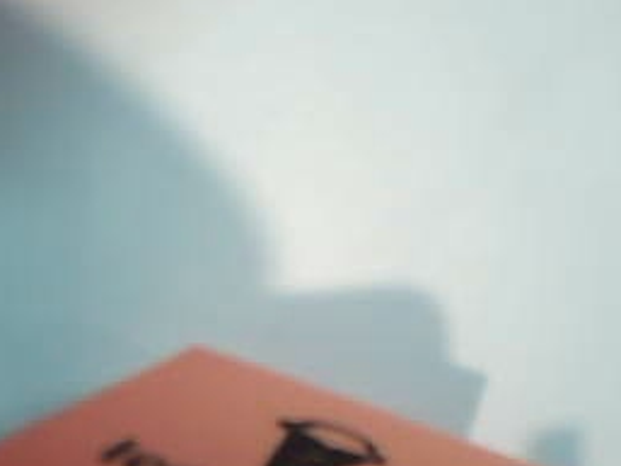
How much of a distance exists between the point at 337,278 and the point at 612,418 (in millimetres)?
45

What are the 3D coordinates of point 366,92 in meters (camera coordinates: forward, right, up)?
(0.134, 0.007, 0.017)

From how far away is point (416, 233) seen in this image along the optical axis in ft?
0.454

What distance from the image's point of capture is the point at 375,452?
4.42 inches

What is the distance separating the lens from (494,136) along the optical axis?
13.8 cm

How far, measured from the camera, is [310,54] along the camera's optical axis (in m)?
0.131

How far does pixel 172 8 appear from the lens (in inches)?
5.01

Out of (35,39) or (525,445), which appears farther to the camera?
(525,445)

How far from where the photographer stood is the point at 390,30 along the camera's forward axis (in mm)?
133

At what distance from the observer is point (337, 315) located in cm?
13.8

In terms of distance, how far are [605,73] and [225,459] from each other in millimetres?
72

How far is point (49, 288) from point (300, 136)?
3.5 centimetres

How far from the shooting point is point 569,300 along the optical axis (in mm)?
144

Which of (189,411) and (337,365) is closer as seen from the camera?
(189,411)

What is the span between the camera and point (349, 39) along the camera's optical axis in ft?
0.434

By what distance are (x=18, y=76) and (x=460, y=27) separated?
0.173ft

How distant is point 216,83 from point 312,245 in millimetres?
23

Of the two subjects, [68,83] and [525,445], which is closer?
[68,83]

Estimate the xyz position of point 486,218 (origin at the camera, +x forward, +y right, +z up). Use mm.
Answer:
(140, 23, 2)

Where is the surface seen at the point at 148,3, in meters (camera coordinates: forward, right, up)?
(0.127, -0.018, 0.026)

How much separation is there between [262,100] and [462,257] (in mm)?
33
